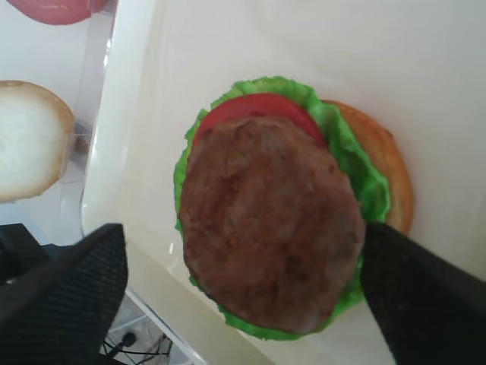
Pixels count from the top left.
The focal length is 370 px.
[request] How should I move — left/right, up/down — so the gripper aims at the tomato slice at (258,111)?
Options: right 0.7 centimeters, then up 3.2 centimeters | right 0.7 centimeters, then down 3.2 centimeters
[reply] right 0.7 centimeters, then up 3.2 centimeters
[request] How far away along the pointing direction is the tomato slice at (258,111) from the gripper fingertips?
Options: 5.7 centimeters | 3.7 centimeters
[reply] 5.7 centimeters
